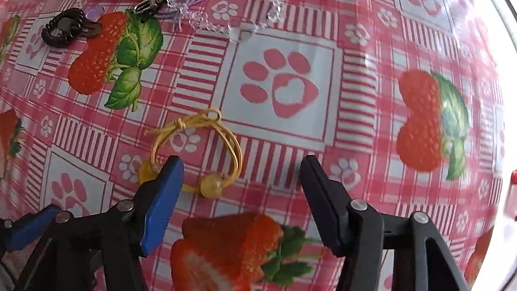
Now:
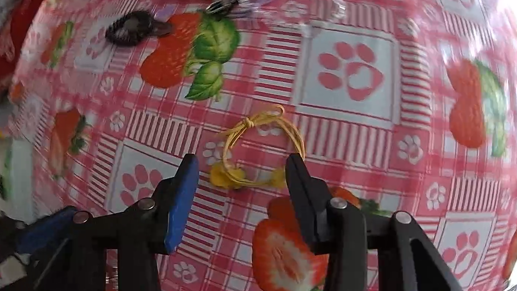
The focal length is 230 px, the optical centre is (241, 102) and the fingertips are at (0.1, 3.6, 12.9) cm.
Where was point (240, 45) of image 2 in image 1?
[162, 49]
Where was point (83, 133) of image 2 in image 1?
[19, 137]
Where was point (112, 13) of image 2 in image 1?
[53, 9]
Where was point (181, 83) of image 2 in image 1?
[101, 89]
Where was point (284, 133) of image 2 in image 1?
[199, 151]
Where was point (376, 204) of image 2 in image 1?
[301, 232]
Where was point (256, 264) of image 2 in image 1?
[176, 282]
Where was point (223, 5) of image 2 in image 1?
[150, 5]
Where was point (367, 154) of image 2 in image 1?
[291, 177]
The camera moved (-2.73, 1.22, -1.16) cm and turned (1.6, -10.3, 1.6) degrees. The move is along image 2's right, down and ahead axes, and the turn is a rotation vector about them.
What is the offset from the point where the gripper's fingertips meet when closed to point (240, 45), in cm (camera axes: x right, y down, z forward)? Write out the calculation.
Same point in image 1: (162, 49)
Lens distortion: too large to triangulate
Estimated depth ~ 17.0 cm
Right of the camera = (x - centre x) * depth / focal length = (240 - 241) * 17.0 / 230 = -0.1 cm
Down from the camera = (y - centre y) * depth / focal length = (45 - 102) * 17.0 / 230 = -4.2 cm
From the fingertips = (right, down, depth) - fingertips = (-0.1, -4.2, 17.0) - (0.1, 3.6, 12.9) = (-0.2, -7.8, 4.1) cm
Between the fingers? no
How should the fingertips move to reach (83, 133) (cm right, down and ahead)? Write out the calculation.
Same point in image 1: (19, 137)
Lens distortion: too large to triangulate
Estimated depth ~ 18.6 cm
Right of the camera ~ -15.5 cm
Down from the camera ~ 3.1 cm
From the fingertips = (right, down, depth) - fingertips = (-15.5, 3.1, 18.6) - (0.1, 3.6, 12.9) = (-15.6, -0.5, 5.7) cm
Between the fingers? no
